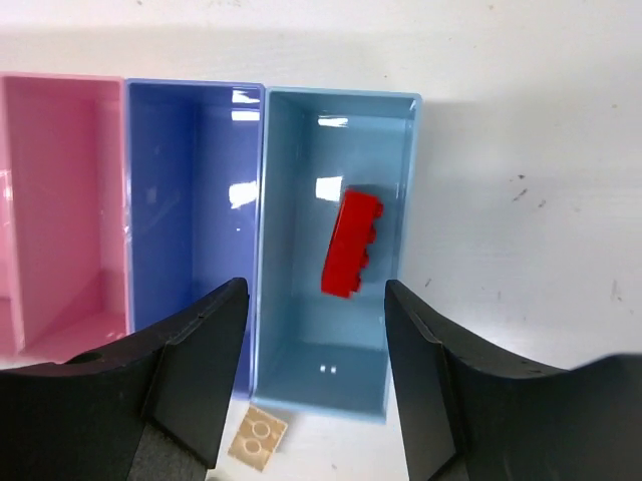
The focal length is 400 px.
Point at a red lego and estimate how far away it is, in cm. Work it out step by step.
Location: (353, 232)
Endpoints: (337, 295), (365, 194)
Span in pixels = sqrt((365 - 337)^2 + (295 - 194)^2) = 105 px
True span ≈ 6.3 cm
Distance = focal length * true span / span in pixels = 400 * 6.3 / 105 = 24.0 cm
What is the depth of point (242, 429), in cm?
28.3
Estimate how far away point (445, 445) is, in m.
0.069
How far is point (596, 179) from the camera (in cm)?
23.9
